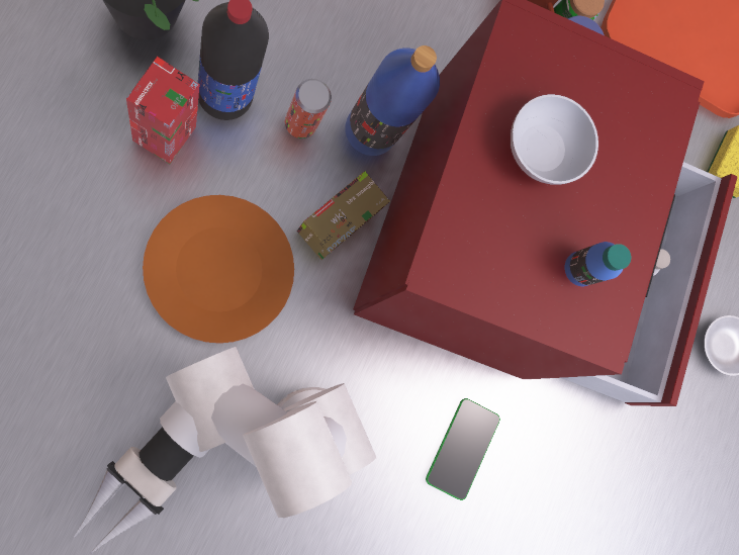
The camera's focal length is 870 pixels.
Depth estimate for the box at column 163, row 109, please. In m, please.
1.15 meters
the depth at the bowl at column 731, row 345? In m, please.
1.50 meters
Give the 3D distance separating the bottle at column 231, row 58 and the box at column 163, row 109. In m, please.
0.11 meters
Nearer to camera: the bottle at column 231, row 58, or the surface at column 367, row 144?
the bottle at column 231, row 58
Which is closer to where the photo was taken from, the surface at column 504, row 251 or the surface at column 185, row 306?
the surface at column 504, row 251
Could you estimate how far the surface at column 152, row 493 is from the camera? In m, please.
1.14 meters
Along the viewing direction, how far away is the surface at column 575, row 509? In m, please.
1.40 meters
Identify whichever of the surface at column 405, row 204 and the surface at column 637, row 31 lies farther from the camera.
the surface at column 637, row 31
